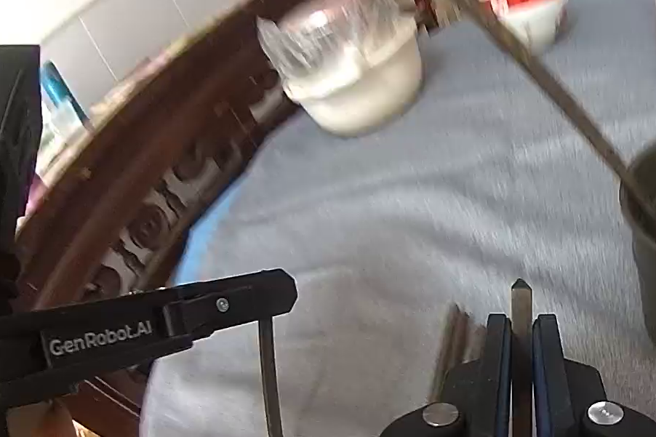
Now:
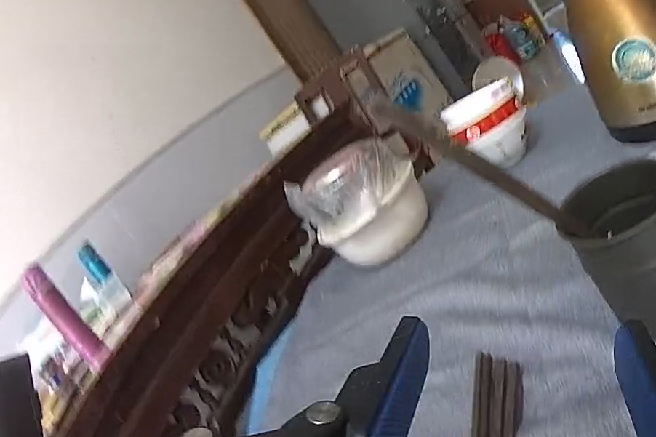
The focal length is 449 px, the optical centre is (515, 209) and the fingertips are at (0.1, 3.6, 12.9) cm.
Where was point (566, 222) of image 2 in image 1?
[631, 186]
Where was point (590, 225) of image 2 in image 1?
[654, 193]
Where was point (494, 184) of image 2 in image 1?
[540, 88]
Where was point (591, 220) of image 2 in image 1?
out of view
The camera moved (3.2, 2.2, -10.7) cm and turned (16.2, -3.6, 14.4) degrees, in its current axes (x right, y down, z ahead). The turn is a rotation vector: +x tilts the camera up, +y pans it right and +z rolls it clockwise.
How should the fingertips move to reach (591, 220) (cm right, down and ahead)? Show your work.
In image 1: out of view, so can't triangulate
Depth by eye ≈ 30.3 cm
Right of the camera = (x − centre x) × depth ÷ focal length = (591 − 515) × 30.3 ÷ 449 = 5.1 cm
Down from the camera = (y − centre y) × depth ÷ focal length = (220 − 209) × 30.3 ÷ 449 = 0.7 cm
Offset = (right, down, depth) − fingertips = (5.1, 0.7, 30.3) − (0.1, 3.6, 12.9) = (5.0, -2.9, 17.4) cm
Between the fingers? no
